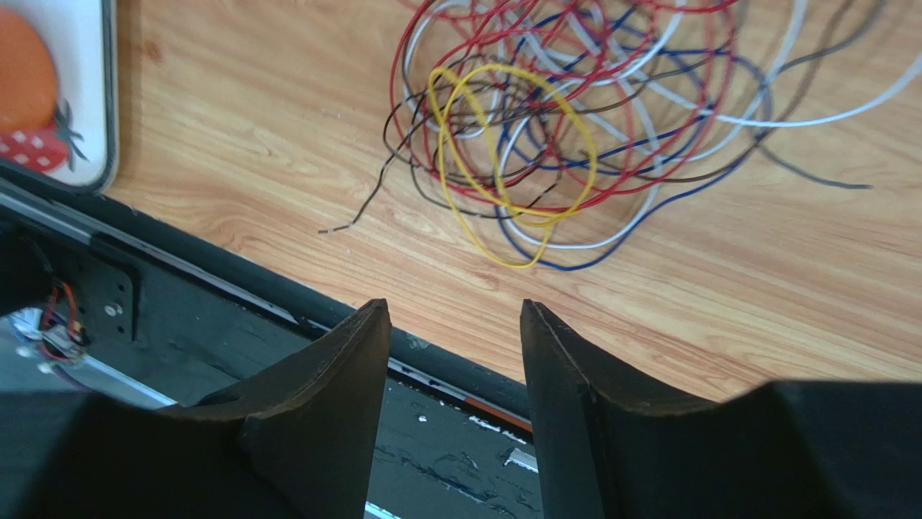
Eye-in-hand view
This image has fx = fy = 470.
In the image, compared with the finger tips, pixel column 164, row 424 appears lower.
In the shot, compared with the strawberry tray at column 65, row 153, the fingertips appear lower.
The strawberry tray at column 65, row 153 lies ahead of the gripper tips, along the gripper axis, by 18.8 cm.
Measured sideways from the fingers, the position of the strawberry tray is 28.3 cm left.
